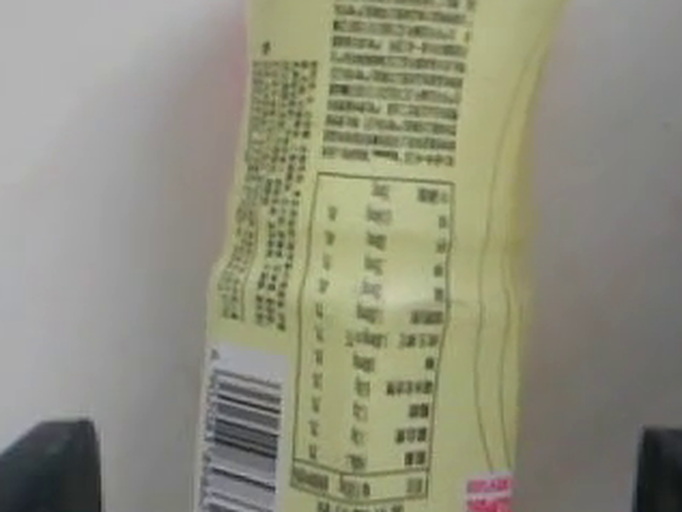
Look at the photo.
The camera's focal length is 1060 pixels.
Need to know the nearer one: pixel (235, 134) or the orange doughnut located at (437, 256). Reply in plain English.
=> I can't answer that: there isn't an orange doughnut in the photo.
